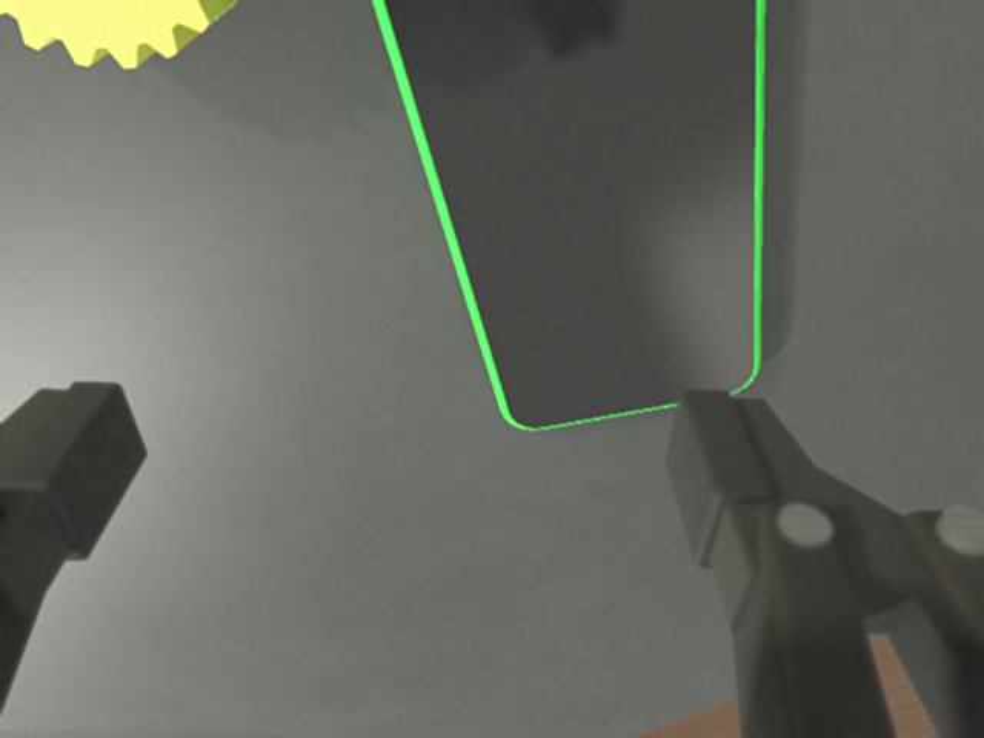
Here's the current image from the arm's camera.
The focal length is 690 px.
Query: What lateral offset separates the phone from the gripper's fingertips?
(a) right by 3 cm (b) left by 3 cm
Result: (a)
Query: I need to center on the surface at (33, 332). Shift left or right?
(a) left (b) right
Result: (a)
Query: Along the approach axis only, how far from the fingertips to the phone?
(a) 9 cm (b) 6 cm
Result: (a)
